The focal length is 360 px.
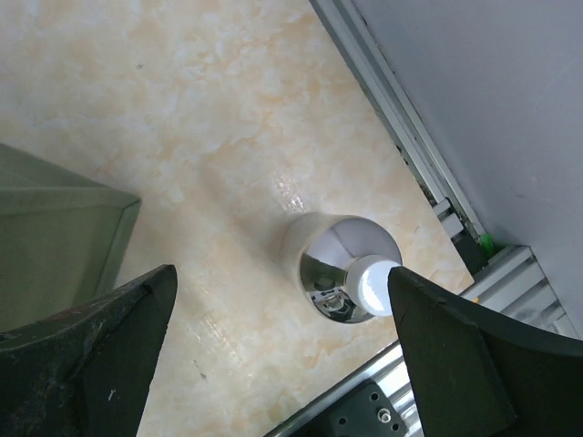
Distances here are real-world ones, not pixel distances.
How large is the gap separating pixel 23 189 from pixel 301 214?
0.227m

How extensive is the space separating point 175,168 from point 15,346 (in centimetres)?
27.4

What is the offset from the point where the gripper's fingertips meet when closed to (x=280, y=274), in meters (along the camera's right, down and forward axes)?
(-0.007, 0.031, 0.198)

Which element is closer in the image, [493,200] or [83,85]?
[83,85]

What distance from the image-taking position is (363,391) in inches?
14.09

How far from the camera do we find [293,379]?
0.352 m

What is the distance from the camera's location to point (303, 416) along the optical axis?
0.353 meters

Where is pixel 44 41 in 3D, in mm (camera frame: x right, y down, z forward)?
(-216, -157, 308)

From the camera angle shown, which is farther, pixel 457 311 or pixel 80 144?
pixel 80 144

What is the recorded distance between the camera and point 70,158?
1.033 feet

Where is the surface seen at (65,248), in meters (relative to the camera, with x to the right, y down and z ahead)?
(-0.144, 0.017, 0.225)

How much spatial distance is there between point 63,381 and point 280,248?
270 mm

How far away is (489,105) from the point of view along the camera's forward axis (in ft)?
1.016

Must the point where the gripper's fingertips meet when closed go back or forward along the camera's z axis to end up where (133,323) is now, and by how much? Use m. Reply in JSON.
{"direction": "back", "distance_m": 0.040}

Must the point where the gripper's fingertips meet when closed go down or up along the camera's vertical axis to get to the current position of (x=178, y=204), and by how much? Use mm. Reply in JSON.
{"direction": "up", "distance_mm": 36}

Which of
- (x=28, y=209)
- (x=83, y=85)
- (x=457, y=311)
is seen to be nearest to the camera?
(x=457, y=311)

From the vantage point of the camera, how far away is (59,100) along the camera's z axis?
312 millimetres

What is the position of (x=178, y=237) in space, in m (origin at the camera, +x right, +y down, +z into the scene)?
(-0.105, 0.015, 0.331)

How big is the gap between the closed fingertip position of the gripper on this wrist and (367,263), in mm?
59

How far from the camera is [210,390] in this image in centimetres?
34.1

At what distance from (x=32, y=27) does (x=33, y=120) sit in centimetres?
8.0

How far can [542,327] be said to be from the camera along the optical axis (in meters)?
0.387

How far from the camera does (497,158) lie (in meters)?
0.341

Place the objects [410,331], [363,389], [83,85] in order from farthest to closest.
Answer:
[363,389] → [83,85] → [410,331]

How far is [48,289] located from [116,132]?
0.160 m

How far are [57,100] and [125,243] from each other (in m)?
0.139

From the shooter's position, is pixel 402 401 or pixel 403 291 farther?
pixel 402 401
